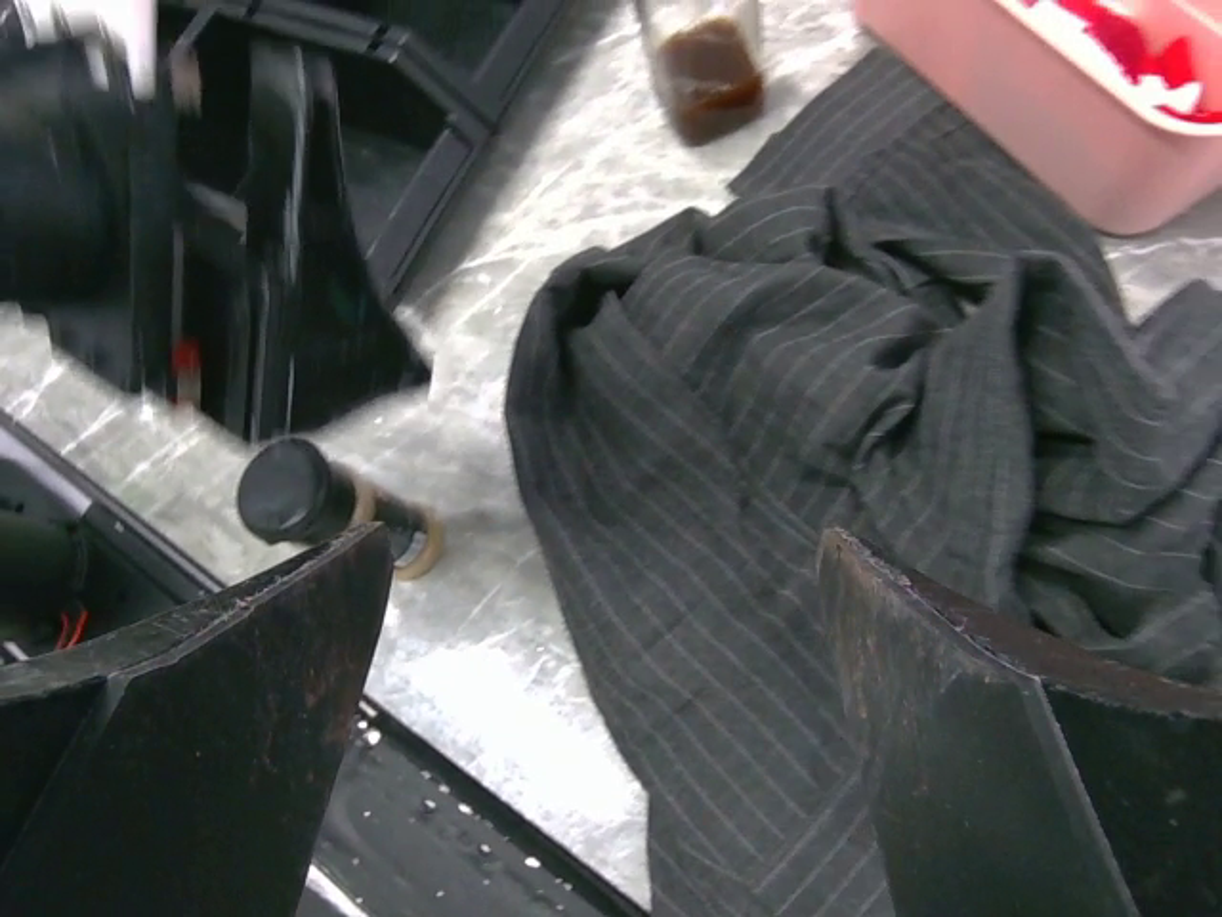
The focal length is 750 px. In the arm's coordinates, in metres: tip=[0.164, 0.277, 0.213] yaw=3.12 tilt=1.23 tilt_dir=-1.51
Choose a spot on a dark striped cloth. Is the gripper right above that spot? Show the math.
Dark striped cloth: at (888, 352)
Where the gripper would land: (713, 636)
Error right in the picture ≈ 0.077 m
Error up in the picture ≈ 0.107 m
Picture right, in the arm's axes = (cos(yaw), sin(yaw)) = (cos(3.12), sin(3.12)) = (-1.000, 0.022)
Picture up, in the arm's axes = (-sin(yaw), cos(yaw)) = (-0.022, -1.000)
Move = error right · picture right + error up · picture up = 0.077 · (-1.000, 0.022) + 0.107 · (-0.022, -1.000) = (-0.079, -0.105) m
Goal = tip + move = (0.164, 0.277) + (-0.079, -0.105) = (0.085, 0.172) m
Length of the move = √((-0.079)² + (-0.105)²) = 0.131 m
Lined up (within 0.02 m)? 0.131 ≥ 0.02, so no
